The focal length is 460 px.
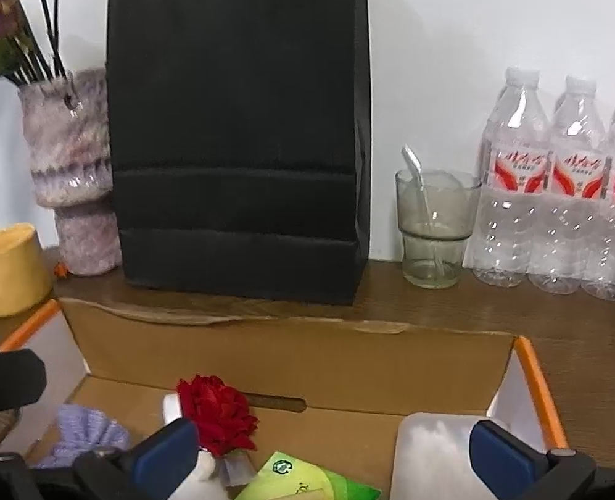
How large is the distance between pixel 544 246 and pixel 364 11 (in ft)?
0.96

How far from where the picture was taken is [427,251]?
0.45 m

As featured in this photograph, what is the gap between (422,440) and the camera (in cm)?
21.8

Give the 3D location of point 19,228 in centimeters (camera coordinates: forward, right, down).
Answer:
(48.7, -35.6, -3.8)

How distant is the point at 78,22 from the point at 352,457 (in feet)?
2.00

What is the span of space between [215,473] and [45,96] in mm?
425

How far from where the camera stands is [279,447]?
272 mm

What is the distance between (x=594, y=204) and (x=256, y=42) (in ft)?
1.16

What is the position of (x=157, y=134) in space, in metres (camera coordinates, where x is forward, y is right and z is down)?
(0.422, -0.146, -0.115)

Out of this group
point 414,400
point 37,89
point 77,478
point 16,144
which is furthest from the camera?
point 16,144

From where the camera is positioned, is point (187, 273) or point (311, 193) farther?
point (187, 273)

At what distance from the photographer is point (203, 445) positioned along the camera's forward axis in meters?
0.24

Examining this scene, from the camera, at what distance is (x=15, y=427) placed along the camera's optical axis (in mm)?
250

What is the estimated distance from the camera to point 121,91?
41.3 centimetres

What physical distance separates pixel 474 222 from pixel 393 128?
0.13 meters

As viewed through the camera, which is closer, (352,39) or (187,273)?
(352,39)

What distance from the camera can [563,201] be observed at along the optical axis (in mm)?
403

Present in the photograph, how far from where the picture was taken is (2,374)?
0.12m

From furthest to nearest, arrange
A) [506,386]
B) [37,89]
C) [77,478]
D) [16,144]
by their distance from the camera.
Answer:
[16,144], [37,89], [506,386], [77,478]

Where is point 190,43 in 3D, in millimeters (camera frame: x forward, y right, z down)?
(384, -109, -193)

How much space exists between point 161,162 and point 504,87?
354mm

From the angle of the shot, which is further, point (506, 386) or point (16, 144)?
point (16, 144)

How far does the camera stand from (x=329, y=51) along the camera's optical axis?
0.35 meters
